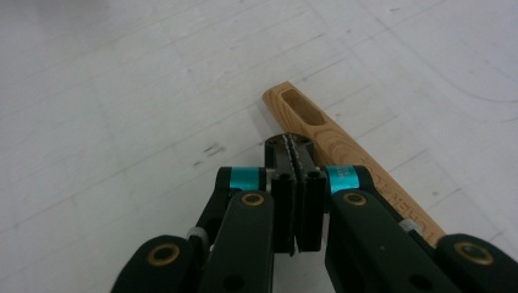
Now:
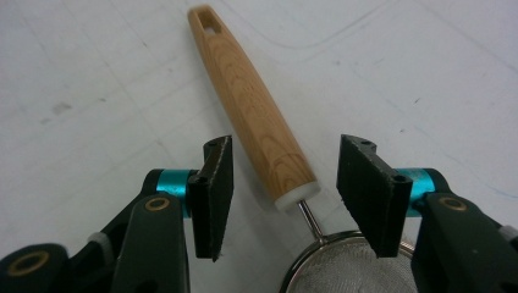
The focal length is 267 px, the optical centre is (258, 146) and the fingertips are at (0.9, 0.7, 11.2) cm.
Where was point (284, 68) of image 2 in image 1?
[482, 128]
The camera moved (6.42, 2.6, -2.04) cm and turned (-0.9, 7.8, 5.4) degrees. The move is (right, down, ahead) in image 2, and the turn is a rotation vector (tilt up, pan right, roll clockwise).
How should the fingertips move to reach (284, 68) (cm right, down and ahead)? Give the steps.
Match in image 1: (482, 128)
Lens distortion: small
Corrected for the turn = (482, 128) rotated by (0.9, -7.8, -5.4) degrees = (424, 108)
Shift in x = 424 - 284 = 140 px
Pixels from centre = 424 - 258 = 166 px
Depth = (focal length · move right - pixels from centre · move ahead) / shift = (267 · 6.42 - 166 · (-2.04)) / 140 = (1714.14 - (-338.64)) / 140 = 2052.78 / 140 = 14.7 cm
Right of the camera = (x - centre x) · depth / focal length = (284 - 258) · 14.7 / 267 = 1.4 cm
Down from the camera = (y - centre y) · depth / focal length = (68 - 146) · 14.7 / 267 = -4.3 cm
Offset = (right, down, depth) - fingertips = (1.4, -4.3, 14.7) - (0.9, 0.7, 11.2) = (0.5, -5.0, 3.5) cm
Between the fingers? no
